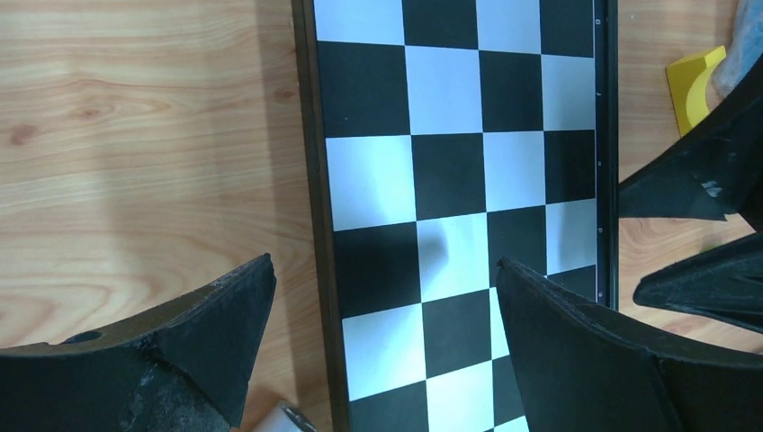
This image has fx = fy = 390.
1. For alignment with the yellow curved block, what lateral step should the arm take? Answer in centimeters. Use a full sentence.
I need to move sideways to line up with the yellow curved block, and the move is 21.0cm to the right.
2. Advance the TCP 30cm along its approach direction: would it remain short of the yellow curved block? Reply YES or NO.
NO
